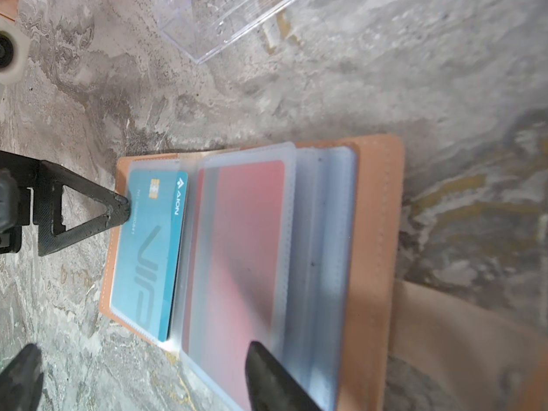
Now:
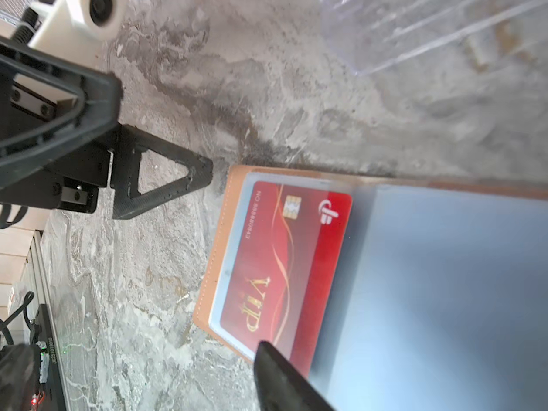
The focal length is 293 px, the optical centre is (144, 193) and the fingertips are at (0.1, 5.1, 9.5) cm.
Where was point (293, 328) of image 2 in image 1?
[166, 296]
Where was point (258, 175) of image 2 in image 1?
[136, 163]
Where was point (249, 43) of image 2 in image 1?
[124, 38]
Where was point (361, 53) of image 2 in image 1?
[198, 43]
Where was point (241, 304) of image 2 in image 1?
[131, 284]
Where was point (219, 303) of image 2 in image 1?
[116, 288]
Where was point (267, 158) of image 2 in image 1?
[143, 145]
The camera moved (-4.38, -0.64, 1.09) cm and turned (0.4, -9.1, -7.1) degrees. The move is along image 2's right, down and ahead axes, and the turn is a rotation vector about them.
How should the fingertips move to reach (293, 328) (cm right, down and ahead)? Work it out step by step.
Match in image 1: (166, 296)
Lens distortion: small
Without the rotation = (166, 296) rotated by (-0.4, 9.1, 7.1) degrees = (200, 305)
Shift in x = 200 - 293 = -93 px
Pixels from centre = 200 - 144 = 56 px
Depth = (focal length * move right - pixels from centre * move ahead) / shift = (293 * (-4.38) - 56 * 1.09) / (-93) = (-1283.34 - 61.04) / (-93) = -1344.38 / (-93) = 14.5 cm
Right of the camera ≈ 7.5 cm
Down from the camera ≈ 6.2 cm
From the fingertips = (right, down, depth) - fingertips = (7.5, 6.2, 14.5) - (0.1, 5.1, 9.5) = (7.4, 1.1, 5.0) cm
Is that point where the fingertips would close? no
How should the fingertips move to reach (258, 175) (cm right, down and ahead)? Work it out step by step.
Match in image 1: (136, 163)
Lens distortion: small
Without the rotation = (136, 163) rotated by (-0.4, 9.1, 7.1) degrees = (186, 167)
Shift in x = 186 - 258 = -72 px
Pixels from centre = 186 - 144 = 42 px
Depth = (focal length * move right - pixels from centre * move ahead) / shift = (293 * (-4.38) - 42 * 1.09) / (-72) = (-1283.34 - 45.78) / (-72) = -1329.12 / (-72) = 18.5 cm
Right of the camera = (x - centre x) * depth / focal length = (258 - 144) * 18.5 / 293 = 7.2 cm
Down from the camera = (y - centre y) * depth / focal length = (175 - 193) * 18.5 / 293 = -1.1 cm
From the fingertips = (right, down, depth) - fingertips = (7.2, -1.1, 18.5) - (0.1, 5.1, 9.5) = (7.1, -6.2, 9.0) cm
Is that point where the fingertips would close? no
